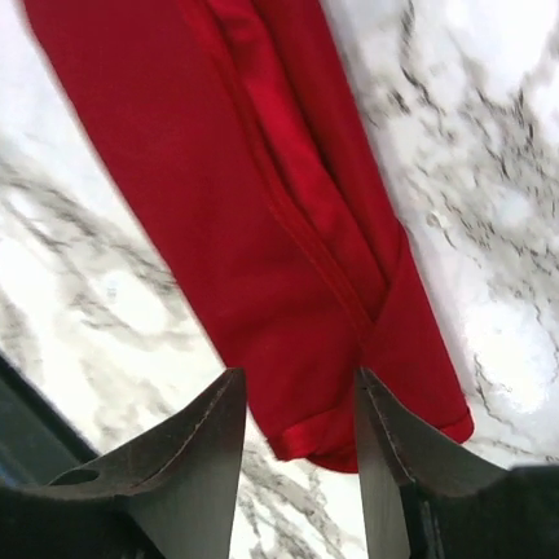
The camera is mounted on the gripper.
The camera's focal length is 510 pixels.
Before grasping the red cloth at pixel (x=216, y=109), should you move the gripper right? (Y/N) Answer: N
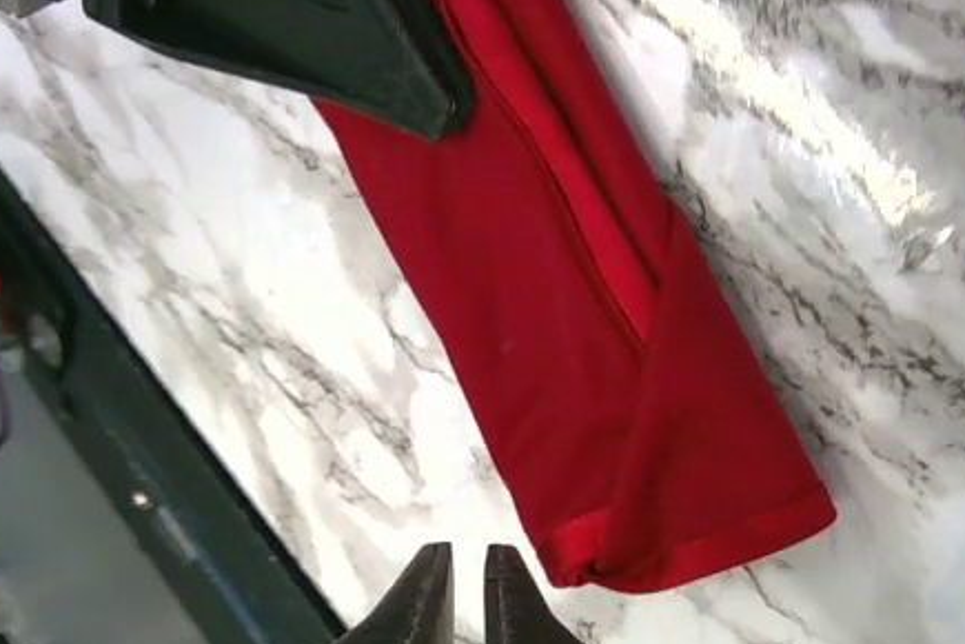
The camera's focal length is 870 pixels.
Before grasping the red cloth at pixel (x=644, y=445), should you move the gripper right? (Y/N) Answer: Y
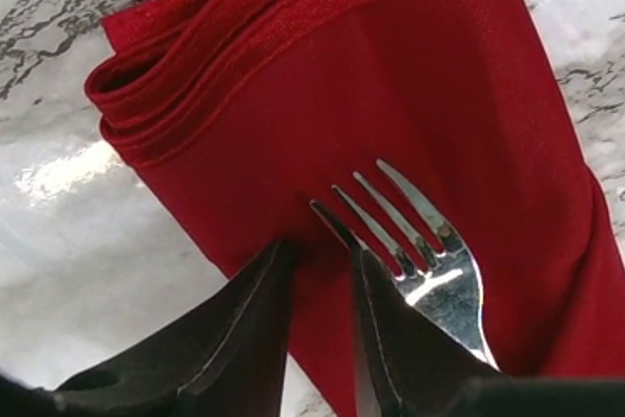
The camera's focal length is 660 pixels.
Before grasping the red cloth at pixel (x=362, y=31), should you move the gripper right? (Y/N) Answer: Y
